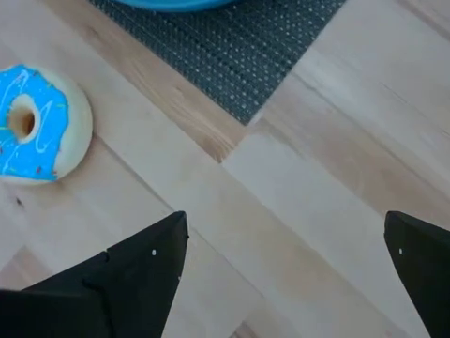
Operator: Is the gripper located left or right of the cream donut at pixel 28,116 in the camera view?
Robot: right
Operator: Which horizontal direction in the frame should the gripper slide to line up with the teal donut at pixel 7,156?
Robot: left
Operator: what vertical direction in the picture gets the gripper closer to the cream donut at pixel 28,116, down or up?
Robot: up
